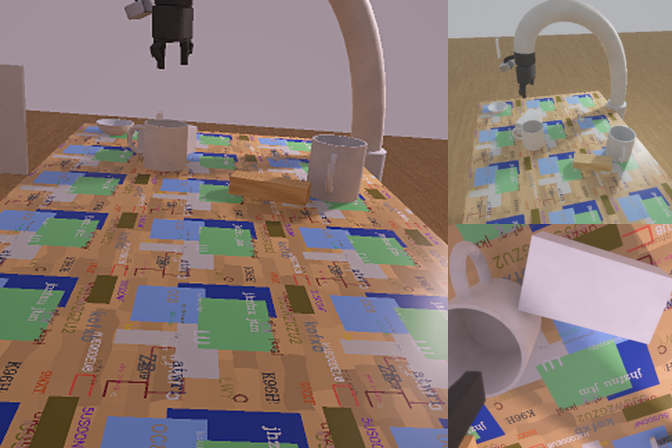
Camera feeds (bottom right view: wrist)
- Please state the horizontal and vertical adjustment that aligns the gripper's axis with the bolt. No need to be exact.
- Right: 4 in, down: 7 in.
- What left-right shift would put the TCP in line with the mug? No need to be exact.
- Left: 5 in.
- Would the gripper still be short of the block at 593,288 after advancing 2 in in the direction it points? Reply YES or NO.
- YES.
